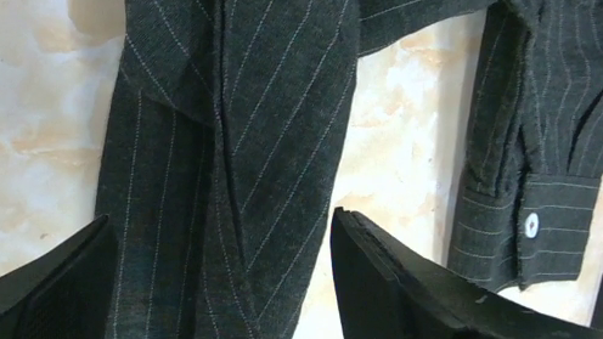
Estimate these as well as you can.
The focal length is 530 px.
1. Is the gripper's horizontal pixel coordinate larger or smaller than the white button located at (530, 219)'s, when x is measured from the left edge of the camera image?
Smaller.
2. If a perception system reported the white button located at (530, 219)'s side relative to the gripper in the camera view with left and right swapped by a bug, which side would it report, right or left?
Left.
